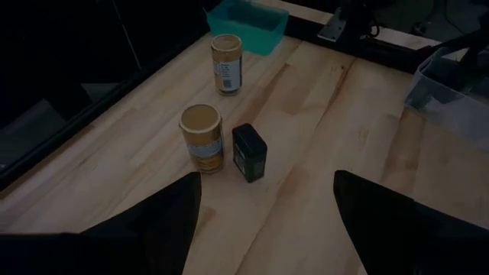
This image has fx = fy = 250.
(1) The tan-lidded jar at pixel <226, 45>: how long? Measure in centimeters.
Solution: 11.9 cm
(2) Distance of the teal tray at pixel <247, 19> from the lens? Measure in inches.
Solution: 27.9 in
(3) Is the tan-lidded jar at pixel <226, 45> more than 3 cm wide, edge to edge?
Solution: yes
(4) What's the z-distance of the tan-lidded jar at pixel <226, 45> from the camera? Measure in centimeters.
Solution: 46.1 cm
